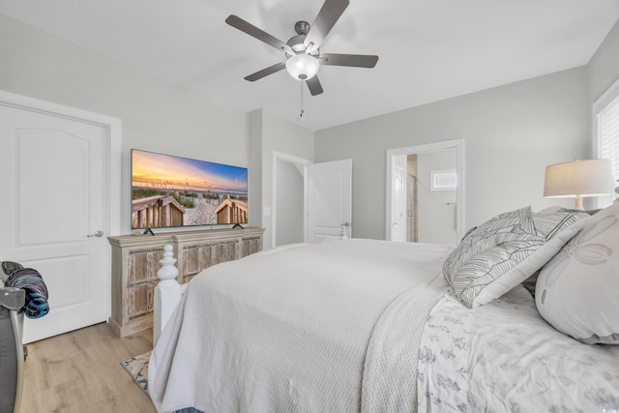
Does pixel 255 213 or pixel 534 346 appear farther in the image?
pixel 255 213

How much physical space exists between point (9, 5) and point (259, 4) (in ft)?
6.14

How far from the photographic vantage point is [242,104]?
358 centimetres

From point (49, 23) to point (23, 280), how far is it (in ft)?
7.67

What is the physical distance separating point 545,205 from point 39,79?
5.03 meters

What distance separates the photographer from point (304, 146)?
4.47 metres

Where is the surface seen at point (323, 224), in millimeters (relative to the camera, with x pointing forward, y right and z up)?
(4285, 239, -313)

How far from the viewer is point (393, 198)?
12.5 feet

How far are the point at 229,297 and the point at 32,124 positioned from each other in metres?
2.49

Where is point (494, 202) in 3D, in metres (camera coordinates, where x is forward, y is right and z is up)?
(3.02, 2.23, 0.05)

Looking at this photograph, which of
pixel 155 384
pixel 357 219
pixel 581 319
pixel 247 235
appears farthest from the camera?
pixel 357 219

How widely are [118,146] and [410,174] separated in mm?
4919

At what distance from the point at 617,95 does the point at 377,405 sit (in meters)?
2.96

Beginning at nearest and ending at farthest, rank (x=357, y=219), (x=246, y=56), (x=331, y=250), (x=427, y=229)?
1. (x=331, y=250)
2. (x=246, y=56)
3. (x=357, y=219)
4. (x=427, y=229)

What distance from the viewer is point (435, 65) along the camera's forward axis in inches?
101

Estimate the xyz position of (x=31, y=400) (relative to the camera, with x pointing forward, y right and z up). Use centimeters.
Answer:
(150, -166, -116)

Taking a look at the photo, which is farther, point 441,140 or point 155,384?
point 441,140

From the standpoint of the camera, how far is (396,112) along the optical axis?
3.76 metres

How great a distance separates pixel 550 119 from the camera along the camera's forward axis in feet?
8.95

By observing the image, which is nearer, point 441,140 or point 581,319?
point 581,319

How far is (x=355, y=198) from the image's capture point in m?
4.19

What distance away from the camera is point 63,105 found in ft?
7.30

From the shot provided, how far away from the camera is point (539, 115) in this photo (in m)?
2.79
